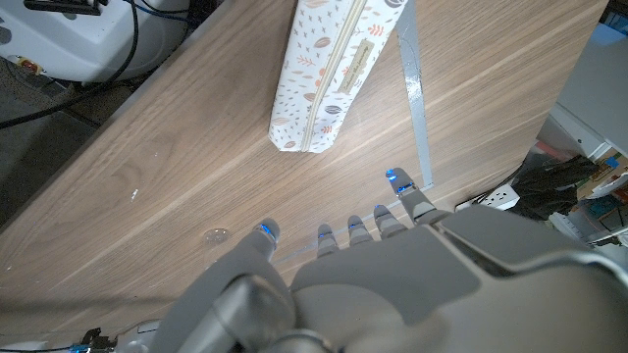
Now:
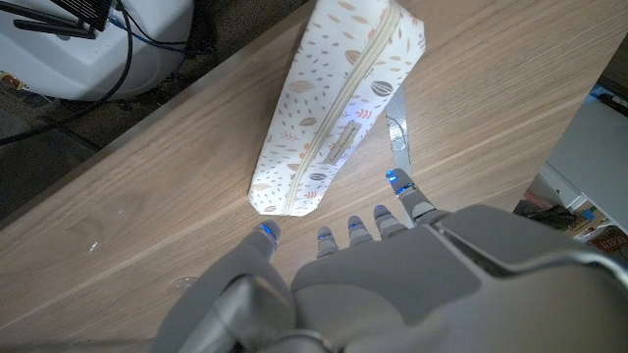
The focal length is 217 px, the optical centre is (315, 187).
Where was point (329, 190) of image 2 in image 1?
[343, 127]
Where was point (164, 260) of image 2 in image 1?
[195, 209]
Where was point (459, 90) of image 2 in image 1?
[472, 0]
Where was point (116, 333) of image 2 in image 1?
[157, 290]
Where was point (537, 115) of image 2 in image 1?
[555, 27]
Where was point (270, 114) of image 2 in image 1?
[286, 35]
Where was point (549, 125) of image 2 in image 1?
[567, 39]
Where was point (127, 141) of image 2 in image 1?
[158, 76]
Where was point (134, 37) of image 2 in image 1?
[138, 9]
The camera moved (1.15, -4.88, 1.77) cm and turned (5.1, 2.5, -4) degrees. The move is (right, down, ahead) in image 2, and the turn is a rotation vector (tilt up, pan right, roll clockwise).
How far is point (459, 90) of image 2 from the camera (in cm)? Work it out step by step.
Same point in image 1: (472, 0)
Lens distortion: small, but non-square pixels can throw off triangulation
Depth by eye: about 21.0 cm
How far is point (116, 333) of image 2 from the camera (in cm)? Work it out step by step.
Same point in image 1: (157, 290)
Lens distortion: small, but non-square pixels can throw off triangulation
Depth by eye: about 50.3 cm
